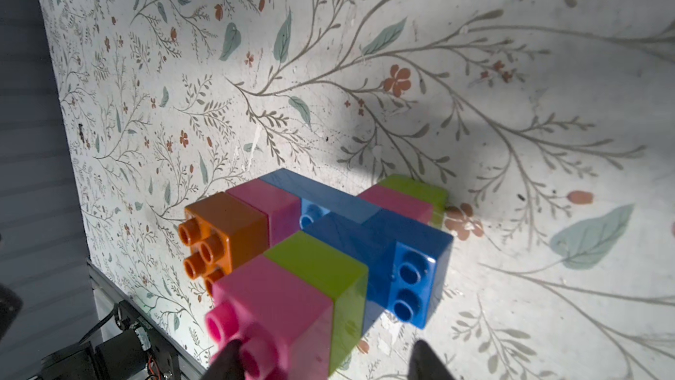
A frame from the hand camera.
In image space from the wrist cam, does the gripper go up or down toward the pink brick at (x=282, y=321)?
up

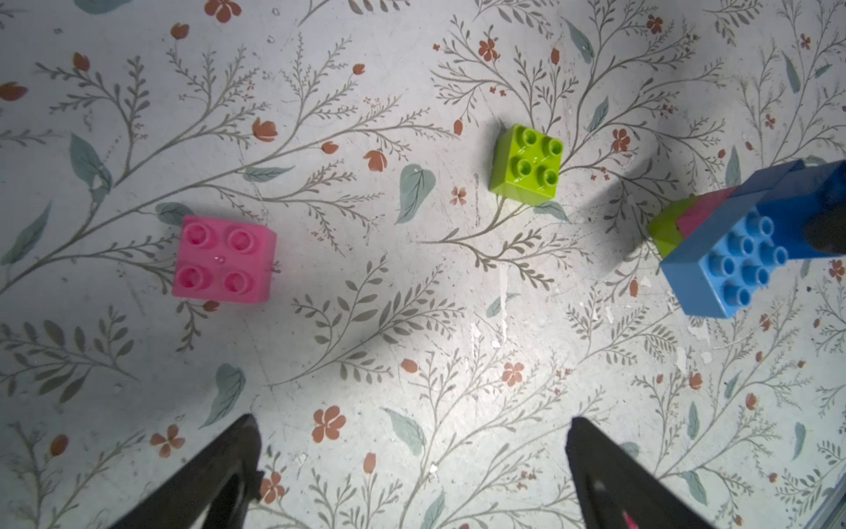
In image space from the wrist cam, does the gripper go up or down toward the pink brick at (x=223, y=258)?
up

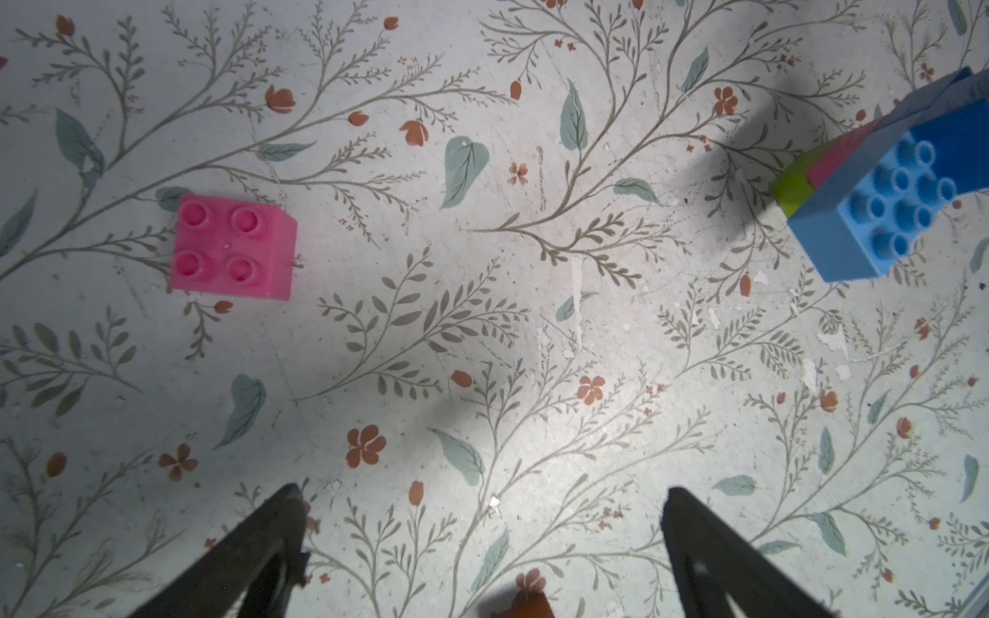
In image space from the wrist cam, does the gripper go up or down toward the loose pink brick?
up

